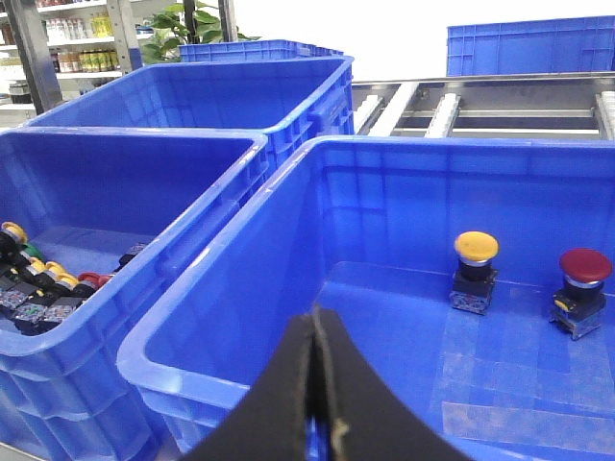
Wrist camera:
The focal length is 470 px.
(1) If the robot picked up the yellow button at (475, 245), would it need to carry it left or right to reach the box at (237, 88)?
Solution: Left.
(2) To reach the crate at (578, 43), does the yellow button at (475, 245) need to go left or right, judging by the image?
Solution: Right.
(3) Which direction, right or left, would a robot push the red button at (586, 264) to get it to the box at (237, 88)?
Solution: Left.
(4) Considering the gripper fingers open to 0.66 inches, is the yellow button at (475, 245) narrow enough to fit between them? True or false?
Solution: False.
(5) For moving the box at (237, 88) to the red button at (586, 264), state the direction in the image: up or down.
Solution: Down.
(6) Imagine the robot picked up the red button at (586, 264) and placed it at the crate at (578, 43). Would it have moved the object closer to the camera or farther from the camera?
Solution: Farther.
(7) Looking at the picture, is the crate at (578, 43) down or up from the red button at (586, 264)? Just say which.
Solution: Up.
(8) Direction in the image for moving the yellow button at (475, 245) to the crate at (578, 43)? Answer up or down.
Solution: Up.
